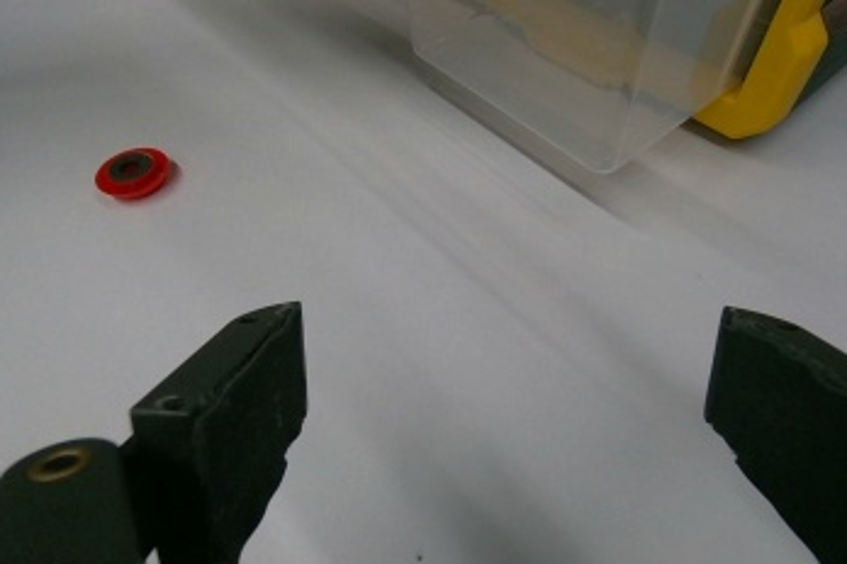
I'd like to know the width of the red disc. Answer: Something like 0.029 m.
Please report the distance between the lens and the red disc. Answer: Roughly 0.221 m.
